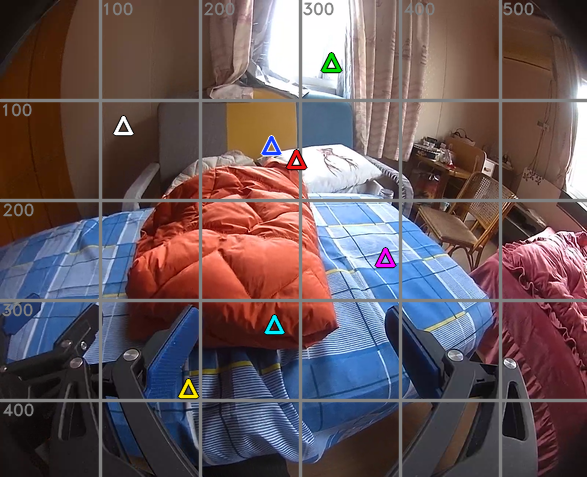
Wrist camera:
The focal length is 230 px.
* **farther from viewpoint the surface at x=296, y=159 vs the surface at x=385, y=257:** surface at x=296, y=159
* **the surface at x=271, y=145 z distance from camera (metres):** 1.109
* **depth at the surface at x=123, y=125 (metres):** 1.003
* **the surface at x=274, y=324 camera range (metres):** 0.220
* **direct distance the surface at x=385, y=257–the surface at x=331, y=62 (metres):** 1.451
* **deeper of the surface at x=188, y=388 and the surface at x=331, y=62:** surface at x=331, y=62
